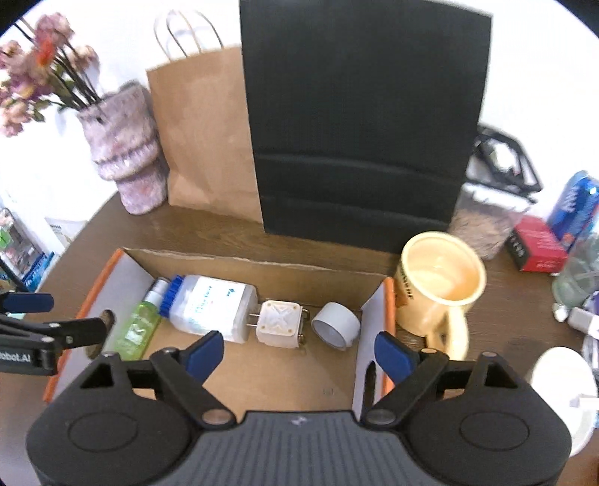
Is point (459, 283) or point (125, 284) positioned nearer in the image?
point (459, 283)

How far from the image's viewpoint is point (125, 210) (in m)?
0.49

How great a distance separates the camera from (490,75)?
0.23 metres

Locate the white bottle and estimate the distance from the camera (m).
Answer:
(212, 305), 0.284 m

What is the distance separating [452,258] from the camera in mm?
283

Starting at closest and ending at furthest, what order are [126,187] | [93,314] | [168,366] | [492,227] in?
1. [168,366]
2. [93,314]
3. [492,227]
4. [126,187]

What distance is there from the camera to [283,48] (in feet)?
0.70

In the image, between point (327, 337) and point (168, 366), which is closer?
point (168, 366)

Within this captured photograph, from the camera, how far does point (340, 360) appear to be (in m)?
0.28

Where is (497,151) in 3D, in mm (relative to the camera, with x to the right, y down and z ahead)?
(236, -142, 250)

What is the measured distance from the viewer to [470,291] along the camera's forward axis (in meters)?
0.25

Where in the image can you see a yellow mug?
[438, 284]

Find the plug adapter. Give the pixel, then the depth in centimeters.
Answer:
(280,324), 27.8 centimeters

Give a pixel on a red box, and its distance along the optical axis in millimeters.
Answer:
[535, 245], 315 millimeters

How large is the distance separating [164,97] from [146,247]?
0.25 metres

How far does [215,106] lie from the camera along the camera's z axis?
32.0 cm

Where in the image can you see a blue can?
(573, 204)

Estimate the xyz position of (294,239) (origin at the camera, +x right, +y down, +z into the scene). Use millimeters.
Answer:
(-9, -43, 404)

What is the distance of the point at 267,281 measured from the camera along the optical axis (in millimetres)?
307

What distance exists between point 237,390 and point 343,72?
338mm

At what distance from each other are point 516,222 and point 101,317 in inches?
21.41

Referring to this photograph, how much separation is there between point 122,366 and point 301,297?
9.82 inches
